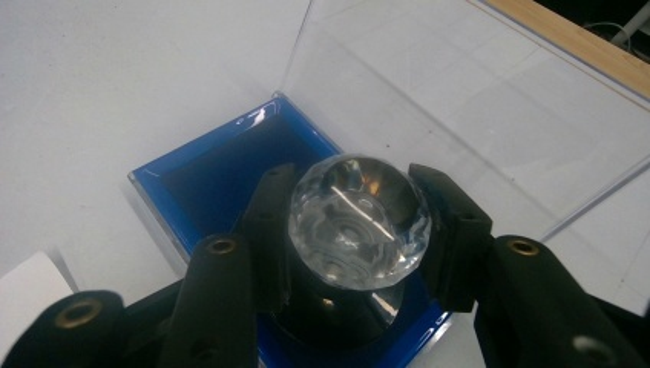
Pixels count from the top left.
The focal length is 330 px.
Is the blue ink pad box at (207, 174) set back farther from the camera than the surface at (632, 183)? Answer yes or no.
No.
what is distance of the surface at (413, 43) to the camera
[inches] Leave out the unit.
9.7
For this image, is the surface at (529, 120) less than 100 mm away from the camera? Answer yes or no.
No.
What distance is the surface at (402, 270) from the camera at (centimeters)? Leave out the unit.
8.4
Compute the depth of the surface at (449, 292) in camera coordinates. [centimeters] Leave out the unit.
8.0
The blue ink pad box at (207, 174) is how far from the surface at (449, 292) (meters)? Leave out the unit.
0.115
